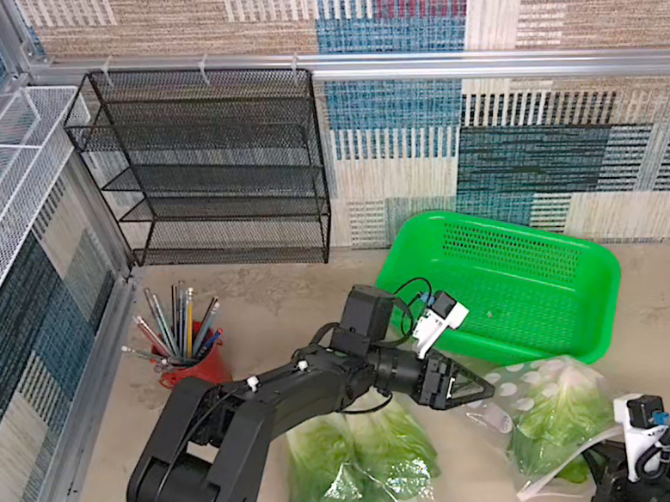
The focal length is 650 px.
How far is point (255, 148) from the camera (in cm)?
109.6
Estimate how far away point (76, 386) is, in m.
1.105
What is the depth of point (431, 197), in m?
1.176
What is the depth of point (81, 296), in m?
1.129
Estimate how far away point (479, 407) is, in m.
0.877
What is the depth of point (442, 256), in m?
1.194
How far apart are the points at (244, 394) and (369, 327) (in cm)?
23.9
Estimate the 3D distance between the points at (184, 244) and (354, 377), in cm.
64.4
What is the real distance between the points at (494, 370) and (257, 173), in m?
0.551
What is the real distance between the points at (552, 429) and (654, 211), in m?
0.608
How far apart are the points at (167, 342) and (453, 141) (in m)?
0.561
